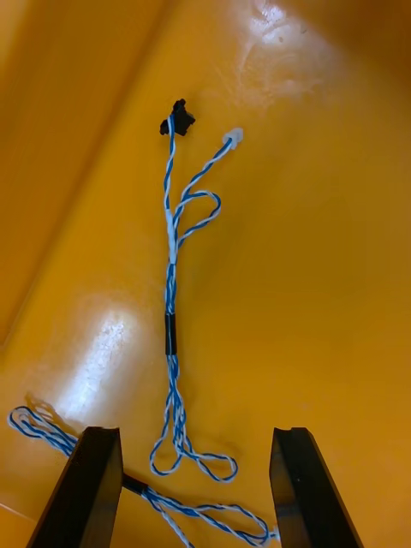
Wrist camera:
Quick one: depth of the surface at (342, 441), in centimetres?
Roughly 16.4 centimetres.
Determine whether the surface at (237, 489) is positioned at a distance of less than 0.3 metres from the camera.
Yes.
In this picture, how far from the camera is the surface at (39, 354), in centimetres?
Roughly 16.3 centimetres.
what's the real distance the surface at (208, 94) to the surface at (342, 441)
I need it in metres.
Roughly 0.171 metres.
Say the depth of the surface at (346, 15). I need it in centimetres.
Roughly 12.9 centimetres.
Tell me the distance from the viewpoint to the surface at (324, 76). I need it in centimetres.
Roughly 13.3 centimetres.
